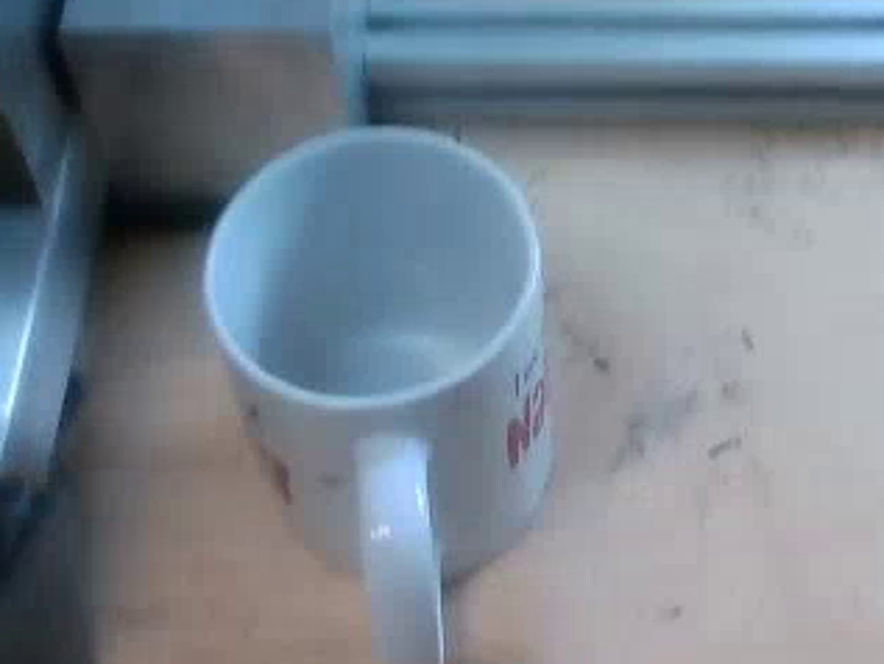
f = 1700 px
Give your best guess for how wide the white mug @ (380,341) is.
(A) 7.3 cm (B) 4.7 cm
A
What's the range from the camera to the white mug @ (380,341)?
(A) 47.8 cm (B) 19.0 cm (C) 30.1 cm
A
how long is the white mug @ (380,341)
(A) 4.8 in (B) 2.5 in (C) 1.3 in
A
